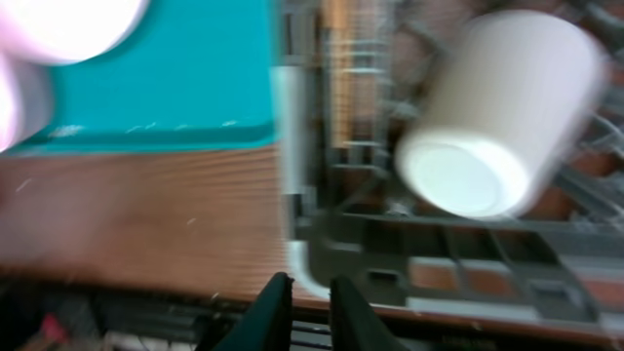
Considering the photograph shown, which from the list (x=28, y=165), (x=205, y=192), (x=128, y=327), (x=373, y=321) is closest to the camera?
(x=373, y=321)

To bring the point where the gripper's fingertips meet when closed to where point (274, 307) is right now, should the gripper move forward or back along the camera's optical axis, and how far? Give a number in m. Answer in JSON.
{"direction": "back", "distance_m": 0.024}

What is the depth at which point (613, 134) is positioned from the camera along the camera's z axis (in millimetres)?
191

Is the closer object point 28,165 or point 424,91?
point 424,91

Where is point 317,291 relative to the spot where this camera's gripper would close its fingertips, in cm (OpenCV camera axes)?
(0.5, 3.6, 9.7)

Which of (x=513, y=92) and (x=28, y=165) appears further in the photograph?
(x=28, y=165)

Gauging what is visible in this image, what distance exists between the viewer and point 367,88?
0.771 ft

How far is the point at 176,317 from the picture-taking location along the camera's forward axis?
1.177 ft

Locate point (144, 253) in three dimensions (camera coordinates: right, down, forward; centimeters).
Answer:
(-18.3, 8.8, 35.0)

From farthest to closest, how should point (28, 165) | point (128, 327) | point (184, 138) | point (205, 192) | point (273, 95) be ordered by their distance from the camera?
point (128, 327) → point (28, 165) → point (205, 192) → point (184, 138) → point (273, 95)

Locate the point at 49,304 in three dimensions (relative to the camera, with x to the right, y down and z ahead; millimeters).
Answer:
(-314, 157, 378)

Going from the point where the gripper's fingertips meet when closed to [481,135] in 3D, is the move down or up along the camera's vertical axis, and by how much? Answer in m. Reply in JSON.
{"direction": "up", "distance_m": 0.052}

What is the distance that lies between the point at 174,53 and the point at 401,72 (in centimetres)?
18.3

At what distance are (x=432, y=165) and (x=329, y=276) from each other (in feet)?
0.313

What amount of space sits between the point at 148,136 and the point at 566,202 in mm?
345

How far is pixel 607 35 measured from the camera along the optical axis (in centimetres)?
19.1

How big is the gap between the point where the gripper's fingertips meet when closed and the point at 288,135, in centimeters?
8.4

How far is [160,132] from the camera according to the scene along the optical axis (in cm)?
28.7

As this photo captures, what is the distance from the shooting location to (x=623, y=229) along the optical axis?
0.721 feet

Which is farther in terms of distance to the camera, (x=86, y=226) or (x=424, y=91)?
(x=86, y=226)

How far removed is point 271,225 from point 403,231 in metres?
0.124

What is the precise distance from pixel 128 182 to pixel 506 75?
331 millimetres

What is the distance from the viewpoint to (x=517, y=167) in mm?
134

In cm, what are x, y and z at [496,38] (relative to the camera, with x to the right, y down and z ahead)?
(9.3, -6.7, 15.5)

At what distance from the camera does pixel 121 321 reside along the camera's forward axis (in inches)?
14.95

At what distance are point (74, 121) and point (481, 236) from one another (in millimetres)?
376

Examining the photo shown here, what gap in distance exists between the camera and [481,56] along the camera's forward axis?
0.509ft
